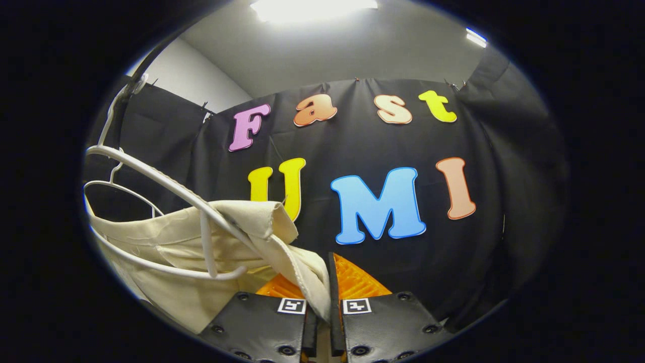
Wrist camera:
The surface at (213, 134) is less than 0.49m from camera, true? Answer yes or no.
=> no
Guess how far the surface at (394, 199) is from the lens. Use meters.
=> about 0.604m
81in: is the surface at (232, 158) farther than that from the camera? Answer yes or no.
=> no
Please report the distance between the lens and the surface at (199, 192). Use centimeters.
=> about 75.0cm
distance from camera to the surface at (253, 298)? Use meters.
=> about 0.063m
